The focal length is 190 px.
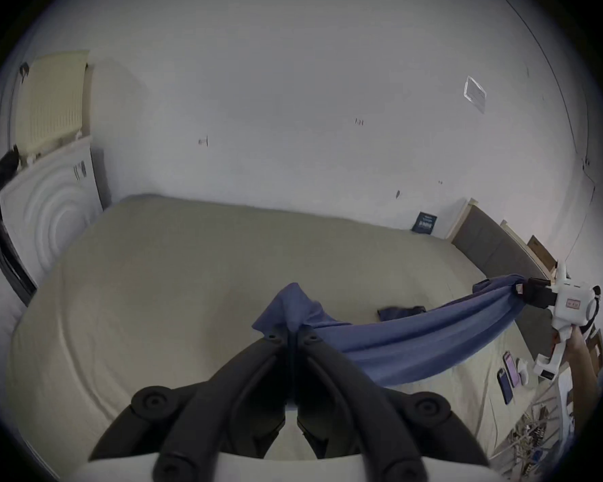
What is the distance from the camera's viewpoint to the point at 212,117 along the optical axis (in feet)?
2.056

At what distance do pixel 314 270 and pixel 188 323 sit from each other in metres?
0.378

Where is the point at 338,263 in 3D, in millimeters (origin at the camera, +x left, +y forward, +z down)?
(-125, 640, 74)

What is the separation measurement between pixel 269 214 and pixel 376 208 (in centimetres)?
57.0

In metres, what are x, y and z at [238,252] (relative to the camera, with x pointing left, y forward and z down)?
(0.193, 0.569, 0.034)

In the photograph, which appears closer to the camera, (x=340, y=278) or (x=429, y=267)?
(x=340, y=278)

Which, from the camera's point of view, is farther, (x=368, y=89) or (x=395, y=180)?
(x=395, y=180)

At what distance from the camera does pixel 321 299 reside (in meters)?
0.490

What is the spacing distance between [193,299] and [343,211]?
798mm

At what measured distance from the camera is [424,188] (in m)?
0.933

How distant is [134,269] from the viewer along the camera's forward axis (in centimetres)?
39.4

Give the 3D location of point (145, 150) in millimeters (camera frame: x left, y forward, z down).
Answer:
(722, 636, -432)

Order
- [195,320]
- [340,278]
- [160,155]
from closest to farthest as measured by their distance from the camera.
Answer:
[195,320] → [340,278] → [160,155]

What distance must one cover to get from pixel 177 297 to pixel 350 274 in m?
0.506

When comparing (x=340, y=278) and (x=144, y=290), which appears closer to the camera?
(x=144, y=290)

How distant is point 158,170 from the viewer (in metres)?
0.709

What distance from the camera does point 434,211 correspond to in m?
1.032

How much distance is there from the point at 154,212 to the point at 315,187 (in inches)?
28.38

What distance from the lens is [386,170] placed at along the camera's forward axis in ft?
2.807

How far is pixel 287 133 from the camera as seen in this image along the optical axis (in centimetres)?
71.6

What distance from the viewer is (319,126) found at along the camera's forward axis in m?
0.710

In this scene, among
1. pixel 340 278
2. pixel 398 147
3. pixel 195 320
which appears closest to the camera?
pixel 195 320

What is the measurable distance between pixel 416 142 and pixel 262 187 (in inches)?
31.10
